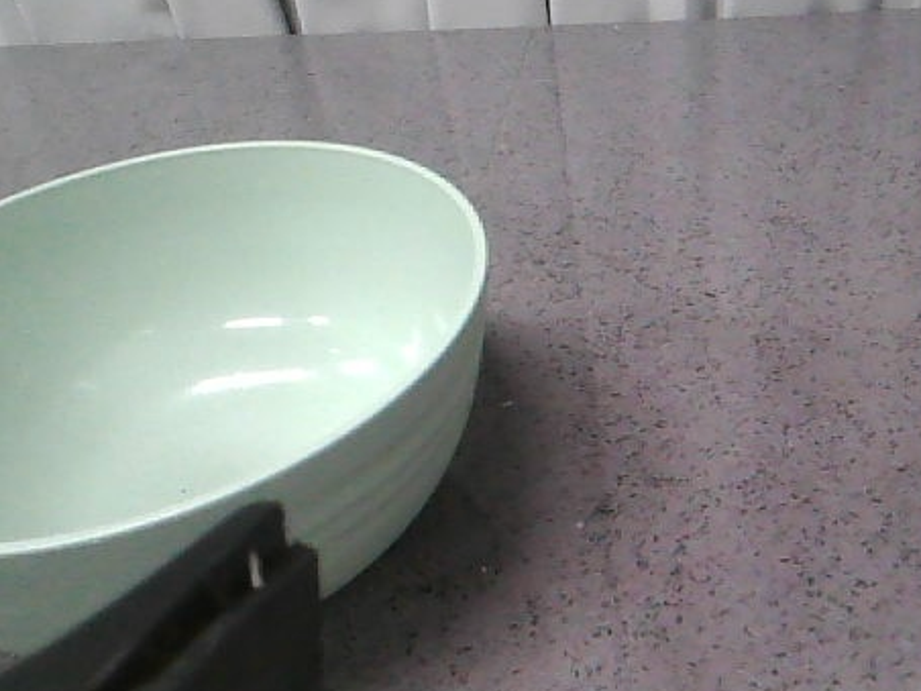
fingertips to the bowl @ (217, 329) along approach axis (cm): 25.8
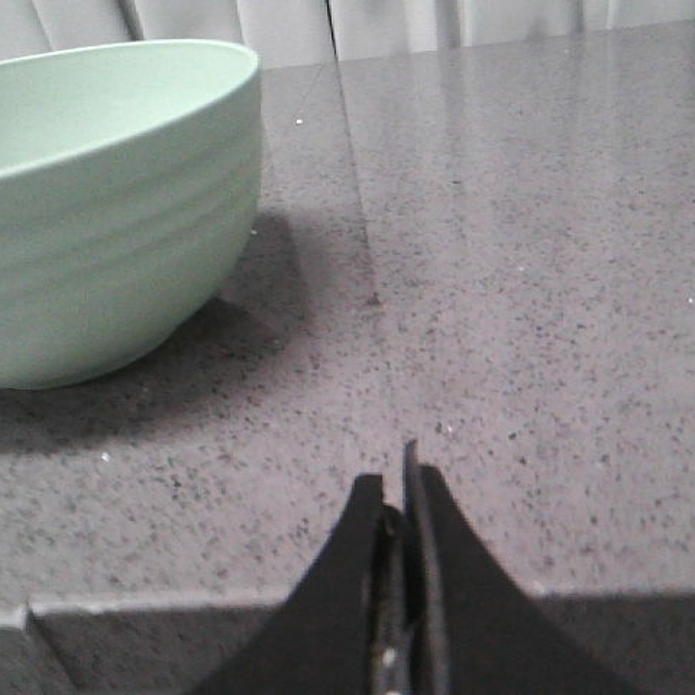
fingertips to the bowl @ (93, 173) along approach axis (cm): 10.1
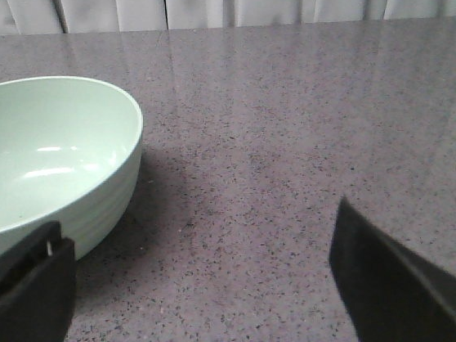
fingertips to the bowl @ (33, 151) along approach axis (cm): 25.8
